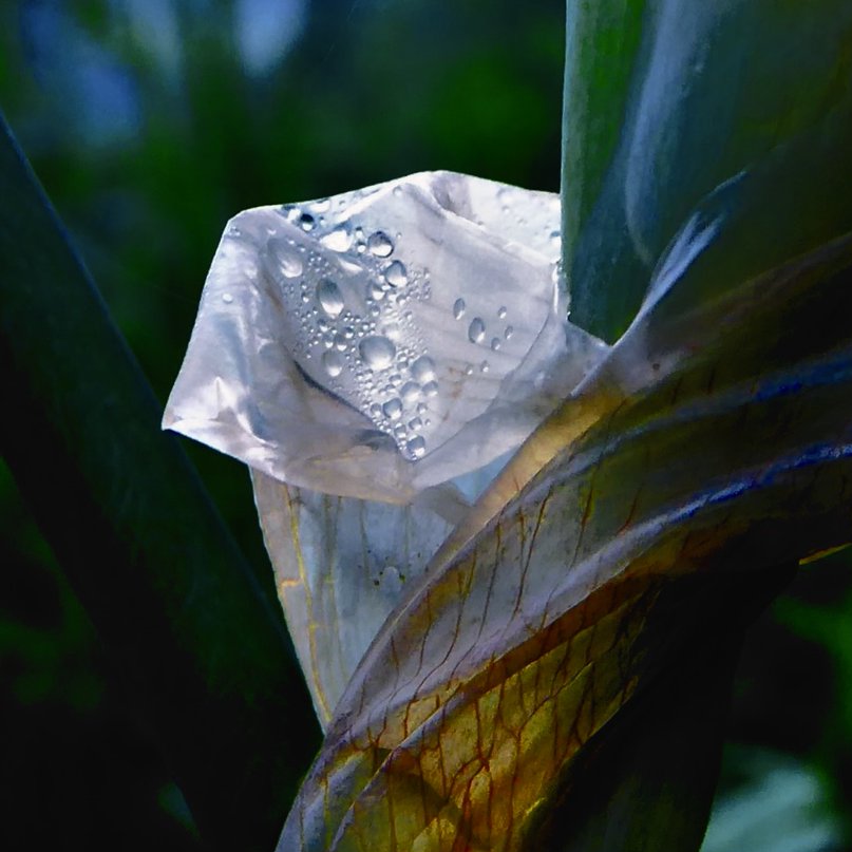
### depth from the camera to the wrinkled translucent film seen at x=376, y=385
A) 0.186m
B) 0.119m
B)

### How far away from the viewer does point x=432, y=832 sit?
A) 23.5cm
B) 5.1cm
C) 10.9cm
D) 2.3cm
C)

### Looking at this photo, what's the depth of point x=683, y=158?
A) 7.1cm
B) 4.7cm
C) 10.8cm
C)

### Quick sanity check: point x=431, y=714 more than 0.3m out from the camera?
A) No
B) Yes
A)

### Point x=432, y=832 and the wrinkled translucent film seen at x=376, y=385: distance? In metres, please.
0.025m.

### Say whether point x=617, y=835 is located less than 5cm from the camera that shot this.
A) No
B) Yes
A)

